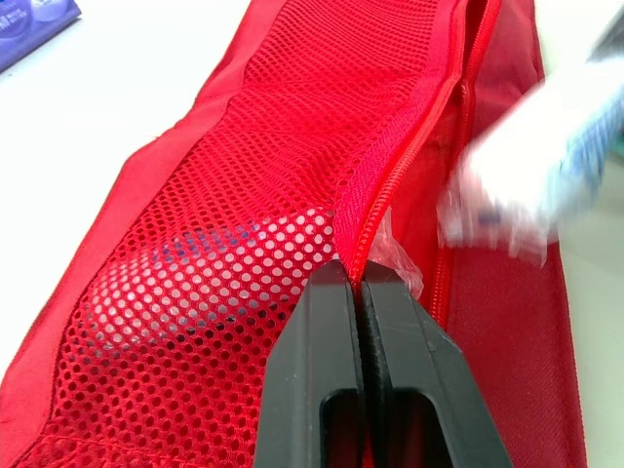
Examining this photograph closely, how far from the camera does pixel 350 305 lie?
7.1cm

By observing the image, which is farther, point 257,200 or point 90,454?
point 257,200

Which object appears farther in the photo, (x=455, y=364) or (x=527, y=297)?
(x=527, y=297)

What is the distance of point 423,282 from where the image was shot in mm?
121

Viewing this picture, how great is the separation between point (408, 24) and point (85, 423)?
0.672ft

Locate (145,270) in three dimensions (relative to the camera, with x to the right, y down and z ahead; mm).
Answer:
(-57, 13, 130)

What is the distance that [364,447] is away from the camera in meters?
0.061

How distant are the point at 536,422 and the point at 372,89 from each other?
5.31 inches

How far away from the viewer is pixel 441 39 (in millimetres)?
168

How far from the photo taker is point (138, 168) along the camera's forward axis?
178mm

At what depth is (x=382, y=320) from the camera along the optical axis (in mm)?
67

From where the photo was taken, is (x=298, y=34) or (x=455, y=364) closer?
(x=455, y=364)

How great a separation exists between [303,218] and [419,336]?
6.8 centimetres

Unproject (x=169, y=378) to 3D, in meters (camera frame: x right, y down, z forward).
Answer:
(-0.042, 0.043, 0.112)

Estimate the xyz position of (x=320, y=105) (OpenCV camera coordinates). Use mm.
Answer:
(3, -56, 168)

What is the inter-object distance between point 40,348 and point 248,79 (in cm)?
14.4

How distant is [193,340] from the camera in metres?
0.116

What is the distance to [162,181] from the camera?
160 millimetres

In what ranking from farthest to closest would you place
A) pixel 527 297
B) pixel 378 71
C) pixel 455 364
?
pixel 378 71 > pixel 527 297 > pixel 455 364

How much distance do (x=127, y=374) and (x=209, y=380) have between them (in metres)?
0.027

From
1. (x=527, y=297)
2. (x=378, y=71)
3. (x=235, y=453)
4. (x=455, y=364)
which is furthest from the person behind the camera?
(x=378, y=71)

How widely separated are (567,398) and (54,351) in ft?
0.520

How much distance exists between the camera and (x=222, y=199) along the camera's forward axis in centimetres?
14.4
